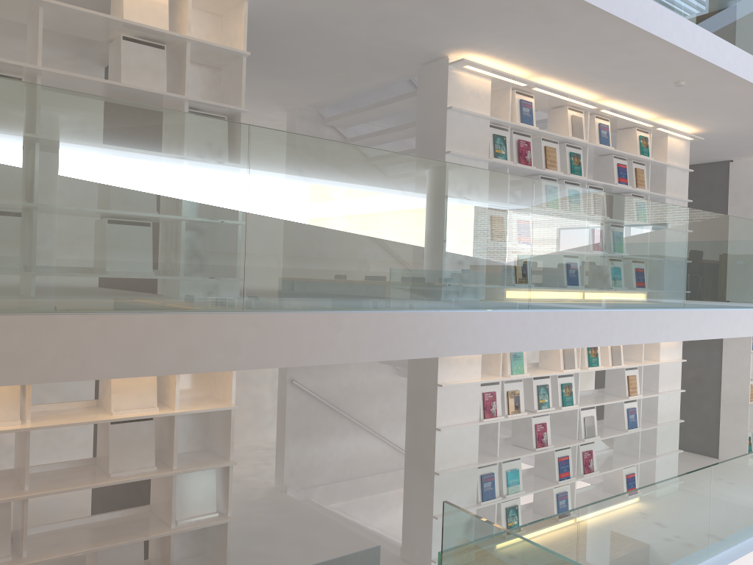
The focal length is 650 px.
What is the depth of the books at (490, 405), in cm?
522.3
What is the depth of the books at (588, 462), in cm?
608.0
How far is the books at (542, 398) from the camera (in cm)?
564.5
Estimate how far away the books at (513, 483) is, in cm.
542.1
